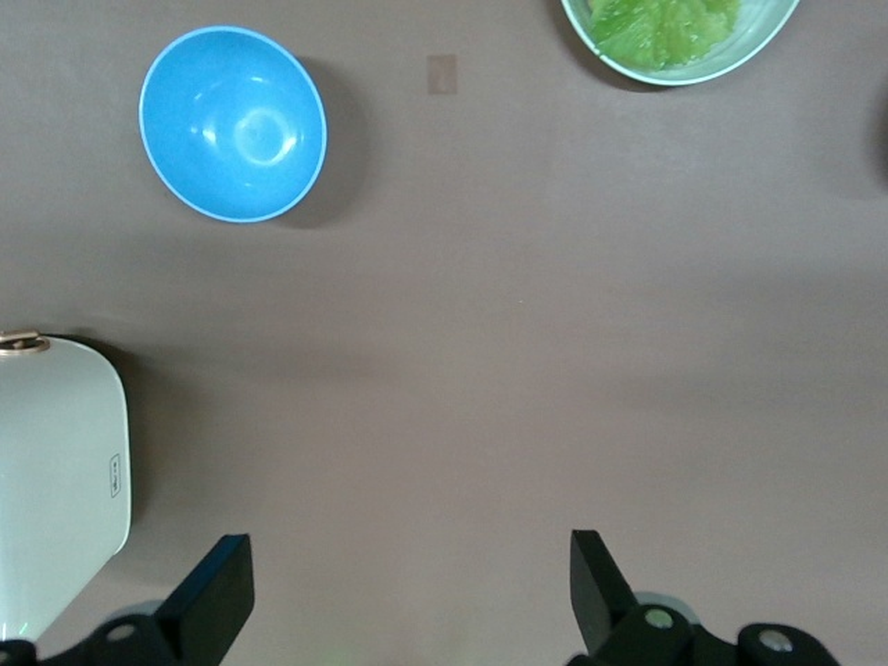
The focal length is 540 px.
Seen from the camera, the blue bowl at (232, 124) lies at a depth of 437 millimetres.
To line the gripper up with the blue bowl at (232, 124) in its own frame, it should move 167 millimetres left and 213 millimetres up.
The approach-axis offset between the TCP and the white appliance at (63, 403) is 250 millimetres.
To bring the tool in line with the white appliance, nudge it left.
